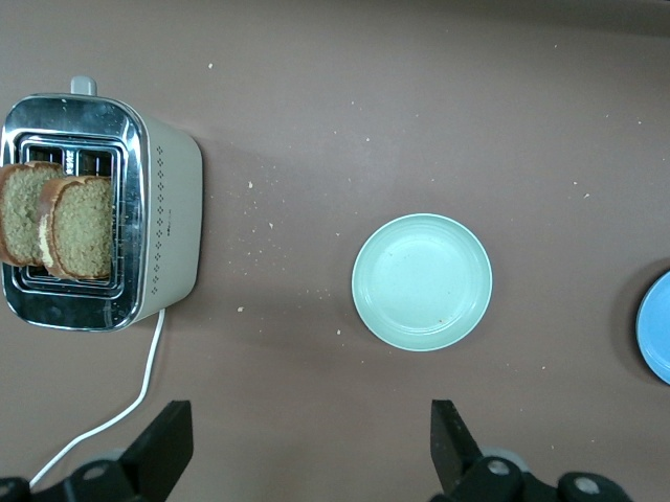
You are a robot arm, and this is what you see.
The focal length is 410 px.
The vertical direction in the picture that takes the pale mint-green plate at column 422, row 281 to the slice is up.
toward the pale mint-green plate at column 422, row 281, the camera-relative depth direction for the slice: farther
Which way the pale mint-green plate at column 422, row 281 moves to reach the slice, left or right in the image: left.
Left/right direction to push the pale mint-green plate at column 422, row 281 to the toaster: left.
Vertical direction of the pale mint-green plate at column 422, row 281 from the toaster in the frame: down
